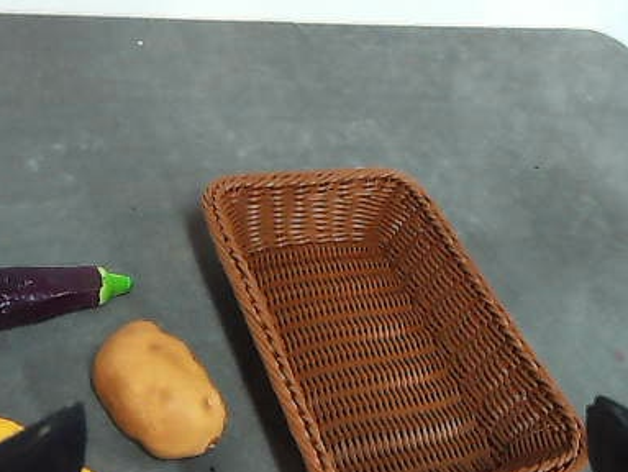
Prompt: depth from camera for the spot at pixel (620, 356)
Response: The depth is 63.9 centimeters.

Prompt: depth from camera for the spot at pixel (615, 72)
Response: The depth is 106.1 centimeters.

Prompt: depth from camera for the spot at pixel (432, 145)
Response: The depth is 79.9 centimeters.

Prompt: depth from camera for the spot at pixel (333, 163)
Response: The depth is 73.1 centimeters.

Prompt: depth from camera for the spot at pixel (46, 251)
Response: The depth is 55.7 centimeters.

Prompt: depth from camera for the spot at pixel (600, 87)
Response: The depth is 101.5 centimeters.

